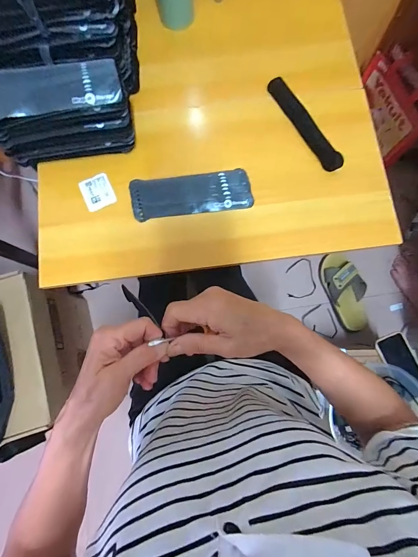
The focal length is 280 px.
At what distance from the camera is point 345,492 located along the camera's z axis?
0.659 ft

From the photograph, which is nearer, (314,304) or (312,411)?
(312,411)

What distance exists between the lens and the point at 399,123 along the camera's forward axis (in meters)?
0.811

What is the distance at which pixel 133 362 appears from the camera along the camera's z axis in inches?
9.57

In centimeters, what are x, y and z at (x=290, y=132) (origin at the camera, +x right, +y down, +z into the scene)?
(14.3, -25.5, 49.0)

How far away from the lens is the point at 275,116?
49.9cm

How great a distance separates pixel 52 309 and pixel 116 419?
367 mm

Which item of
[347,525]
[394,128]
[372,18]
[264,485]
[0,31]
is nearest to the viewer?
[347,525]

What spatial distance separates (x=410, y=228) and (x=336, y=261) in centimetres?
26.3

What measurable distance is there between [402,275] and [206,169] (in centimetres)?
78.1

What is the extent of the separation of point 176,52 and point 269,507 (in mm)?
689

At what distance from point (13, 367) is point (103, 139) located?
47.5cm

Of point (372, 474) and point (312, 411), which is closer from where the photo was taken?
point (372, 474)

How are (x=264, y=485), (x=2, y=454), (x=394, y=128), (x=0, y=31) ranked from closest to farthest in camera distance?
(x=264, y=485), (x=0, y=31), (x=2, y=454), (x=394, y=128)

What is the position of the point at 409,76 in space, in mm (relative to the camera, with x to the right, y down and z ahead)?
(531, -535, 741)

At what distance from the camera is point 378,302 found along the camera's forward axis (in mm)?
1001

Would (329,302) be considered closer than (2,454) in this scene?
No

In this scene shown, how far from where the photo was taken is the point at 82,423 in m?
0.235

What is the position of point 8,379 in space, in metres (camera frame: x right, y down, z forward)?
(-0.397, 0.201, 0.555)

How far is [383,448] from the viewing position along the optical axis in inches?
11.17

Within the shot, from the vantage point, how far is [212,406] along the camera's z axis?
0.357 m

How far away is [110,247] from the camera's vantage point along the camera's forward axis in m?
0.465

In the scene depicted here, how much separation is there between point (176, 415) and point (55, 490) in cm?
13.6
